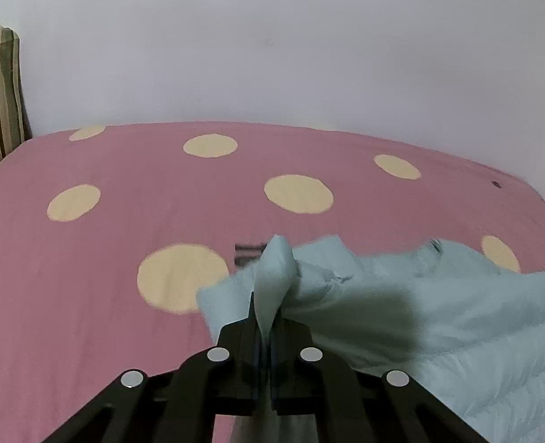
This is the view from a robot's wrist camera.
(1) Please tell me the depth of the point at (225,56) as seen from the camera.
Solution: 58.2 cm.
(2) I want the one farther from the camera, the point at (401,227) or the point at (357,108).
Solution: The point at (357,108).
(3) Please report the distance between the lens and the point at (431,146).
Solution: 73.2 cm.
